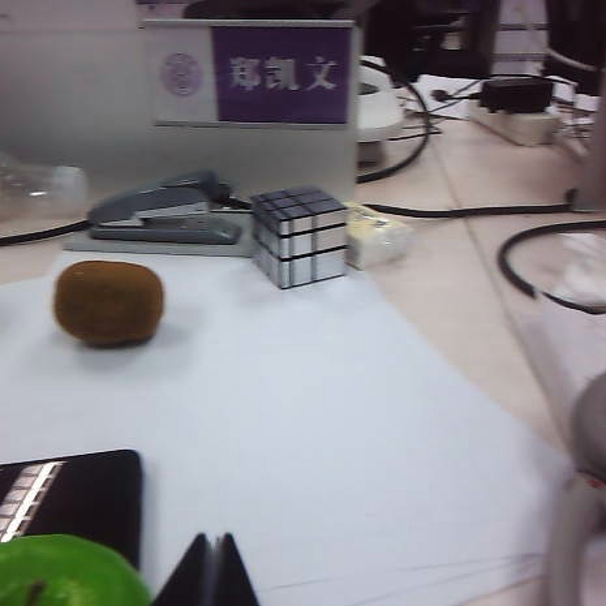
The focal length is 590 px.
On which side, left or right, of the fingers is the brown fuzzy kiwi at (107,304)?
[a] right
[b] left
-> [b]
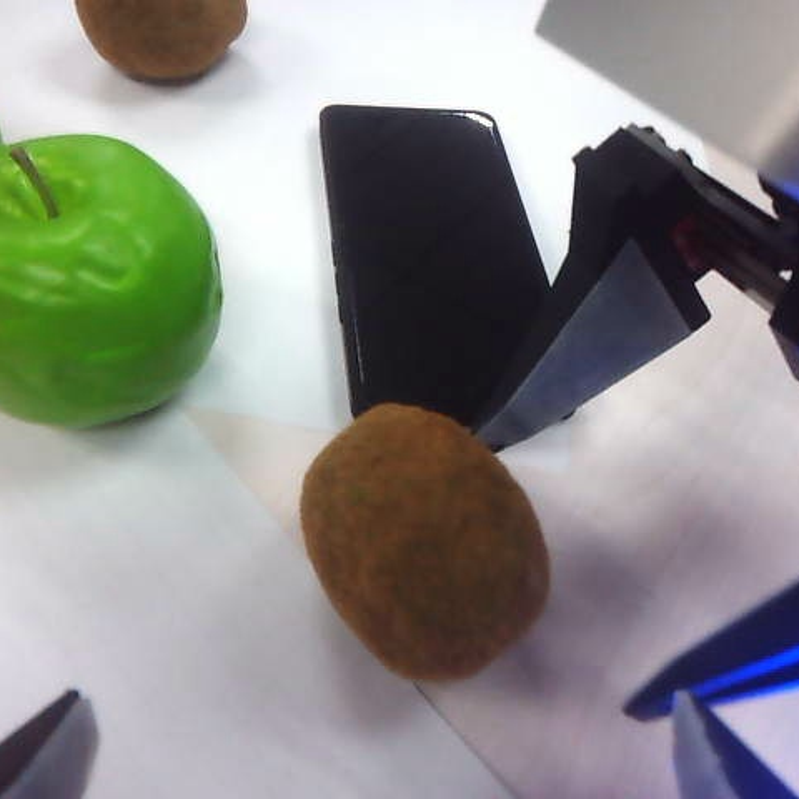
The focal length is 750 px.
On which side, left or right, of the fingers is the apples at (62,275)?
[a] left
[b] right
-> [a]
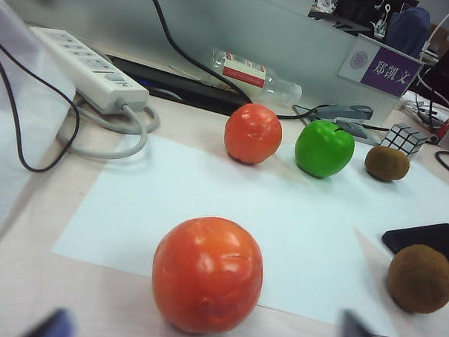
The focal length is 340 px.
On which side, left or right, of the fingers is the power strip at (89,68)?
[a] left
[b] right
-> [a]
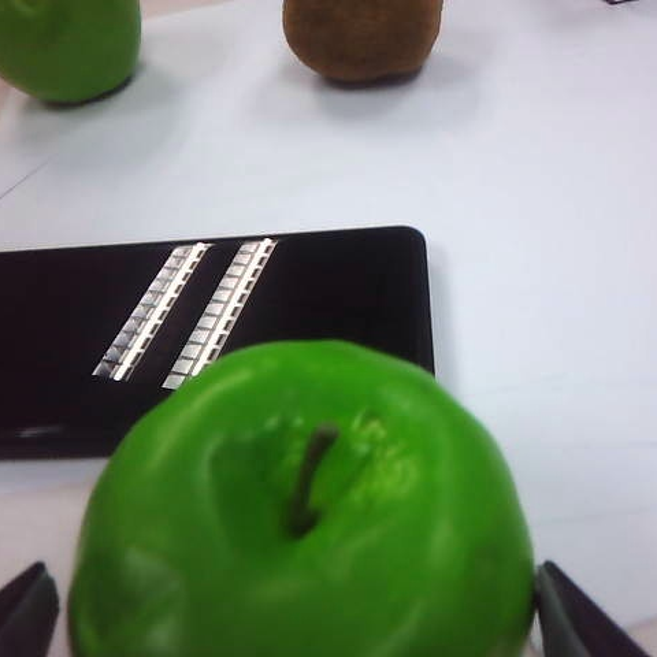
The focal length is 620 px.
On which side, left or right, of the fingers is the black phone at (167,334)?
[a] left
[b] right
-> [a]
